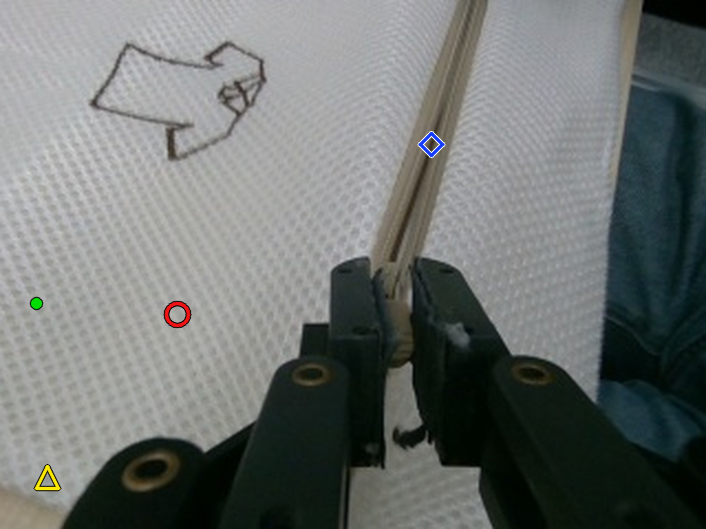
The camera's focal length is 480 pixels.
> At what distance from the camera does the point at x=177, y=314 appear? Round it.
15 cm
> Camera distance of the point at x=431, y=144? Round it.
19 cm
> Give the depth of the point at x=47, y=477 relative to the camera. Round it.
13 cm
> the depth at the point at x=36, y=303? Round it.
15 cm
